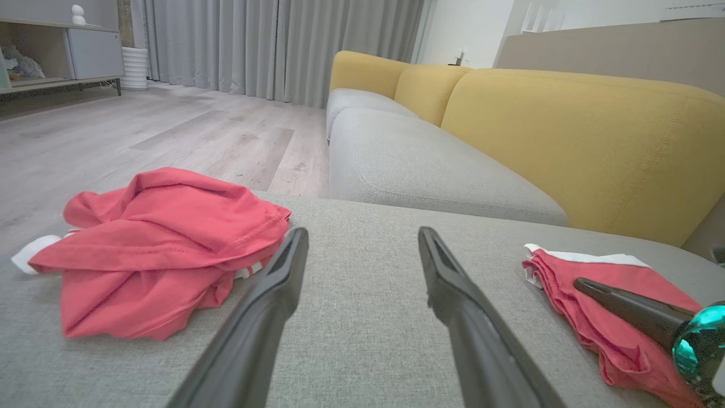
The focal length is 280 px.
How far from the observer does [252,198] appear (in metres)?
0.231

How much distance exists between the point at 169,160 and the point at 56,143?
53.8cm

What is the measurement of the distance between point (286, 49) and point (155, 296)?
3677mm

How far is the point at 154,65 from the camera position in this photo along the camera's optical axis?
3.031m

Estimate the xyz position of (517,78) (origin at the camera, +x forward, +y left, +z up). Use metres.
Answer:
(1.045, -0.593, 0.533)

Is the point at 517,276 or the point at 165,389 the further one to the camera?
the point at 517,276

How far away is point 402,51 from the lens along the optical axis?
3337 millimetres

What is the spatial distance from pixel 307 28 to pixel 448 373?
3.738 meters

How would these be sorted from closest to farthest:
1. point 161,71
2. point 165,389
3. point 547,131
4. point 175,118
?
point 165,389 → point 547,131 → point 175,118 → point 161,71

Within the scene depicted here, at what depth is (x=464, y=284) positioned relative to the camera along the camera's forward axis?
0.079 m

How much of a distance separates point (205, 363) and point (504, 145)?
3.827 feet

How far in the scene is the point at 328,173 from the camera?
1.520 meters

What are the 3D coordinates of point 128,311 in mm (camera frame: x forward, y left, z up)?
(163, 144, -58)

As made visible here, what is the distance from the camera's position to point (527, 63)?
141.7 centimetres

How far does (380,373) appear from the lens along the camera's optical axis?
177mm

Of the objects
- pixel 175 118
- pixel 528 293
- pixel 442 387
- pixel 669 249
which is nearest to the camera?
pixel 442 387

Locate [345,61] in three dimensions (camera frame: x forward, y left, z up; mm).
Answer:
(2588, 174, 1468)

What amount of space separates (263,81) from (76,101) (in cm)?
183.1

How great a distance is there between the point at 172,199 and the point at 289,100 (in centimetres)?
361.4

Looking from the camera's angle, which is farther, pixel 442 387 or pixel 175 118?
pixel 175 118

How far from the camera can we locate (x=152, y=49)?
2.955 m

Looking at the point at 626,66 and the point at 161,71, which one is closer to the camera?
the point at 626,66

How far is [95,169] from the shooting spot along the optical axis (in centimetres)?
110.6
